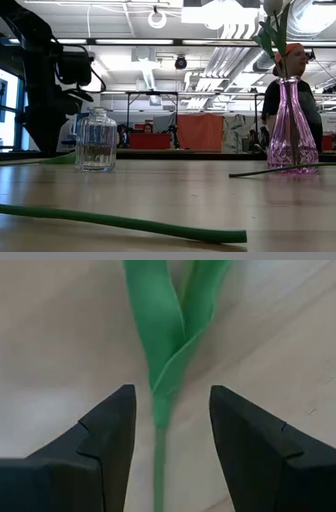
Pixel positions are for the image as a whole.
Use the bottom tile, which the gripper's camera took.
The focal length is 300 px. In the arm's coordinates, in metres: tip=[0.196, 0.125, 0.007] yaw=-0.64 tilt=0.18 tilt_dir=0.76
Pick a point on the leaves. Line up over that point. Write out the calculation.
Leaves: pixel (169, 300)
Going straight down, the gripper lands at: (171, 385)
Gap right in the picture: about -0.001 m
Gap up in the picture: about 0.037 m
Picture right, in the arm's axes = (cos(yaw), sin(yaw)) = (cos(-0.64), sin(-0.64)) = (0.802, -0.597)
Picture up, in the arm's axes = (-sin(yaw), cos(yaw)) = (0.597, 0.802)
Move = gap right * picture right + gap up * picture up = -0.001 * (0.802, -0.597) + 0.037 * (0.597, 0.802) = (0.021, 0.030) m
Target = tip + move = (0.196, 0.125) + (0.021, 0.030) = (0.217, 0.155) m
Distance to move = sqrt(0.021^2 + 0.030^2) = 0.037 m
Already lined up (within 0.02 m)? 0.037 >= 0.02, so no
